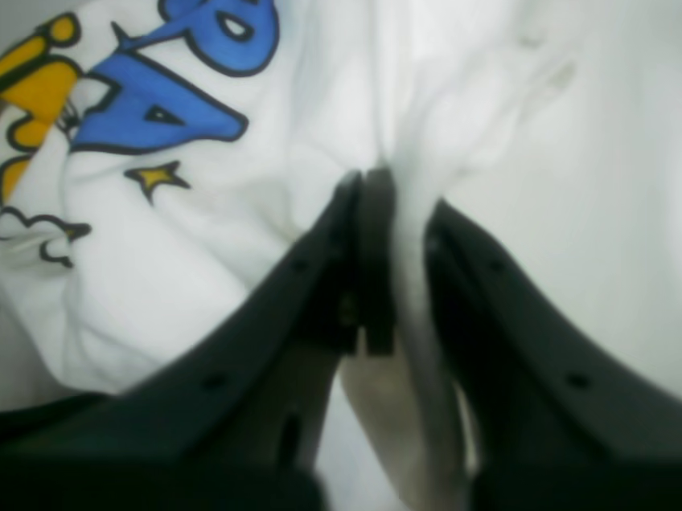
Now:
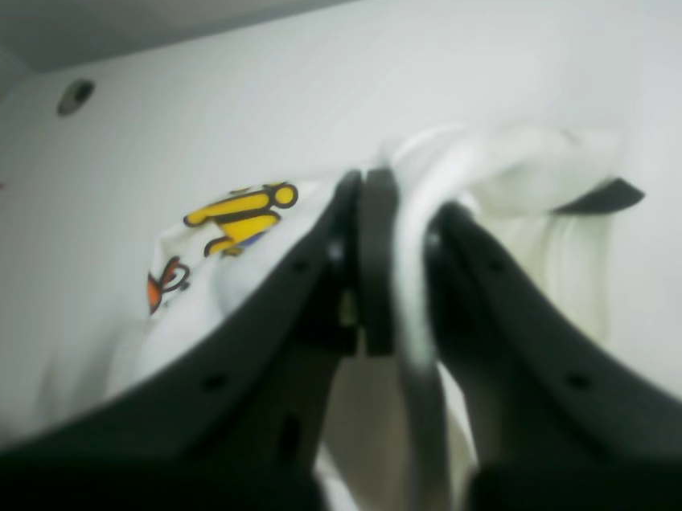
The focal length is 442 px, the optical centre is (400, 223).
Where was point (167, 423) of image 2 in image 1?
on the gripper
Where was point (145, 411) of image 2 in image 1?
on the gripper
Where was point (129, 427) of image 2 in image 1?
on the gripper
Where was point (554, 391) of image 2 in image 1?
on the gripper
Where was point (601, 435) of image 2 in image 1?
on the gripper
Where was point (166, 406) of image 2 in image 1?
on the gripper
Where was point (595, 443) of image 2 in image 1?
on the gripper
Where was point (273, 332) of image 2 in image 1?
on the gripper
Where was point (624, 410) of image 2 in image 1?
on the gripper
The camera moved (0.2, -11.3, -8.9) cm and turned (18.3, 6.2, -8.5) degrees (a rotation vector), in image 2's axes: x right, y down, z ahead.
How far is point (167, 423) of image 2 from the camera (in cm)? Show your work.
In image 1: it moves with the camera, so can't triangulate
Depth by eye ≈ 5.0 cm
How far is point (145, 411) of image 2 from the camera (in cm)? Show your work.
In image 1: it moves with the camera, so can't triangulate
Depth by eye ≈ 5.2 cm
